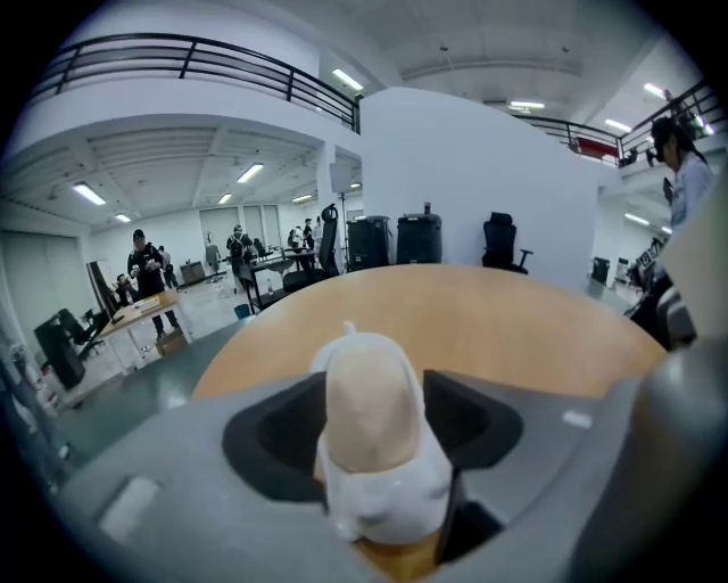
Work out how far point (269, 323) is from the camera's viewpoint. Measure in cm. 26.9 cm.
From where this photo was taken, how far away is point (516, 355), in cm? 16.8 cm.
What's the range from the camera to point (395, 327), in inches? 10.0 in.
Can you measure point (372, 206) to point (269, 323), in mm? 2875 mm.
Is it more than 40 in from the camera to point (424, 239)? Yes.
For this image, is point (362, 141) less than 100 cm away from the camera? No.
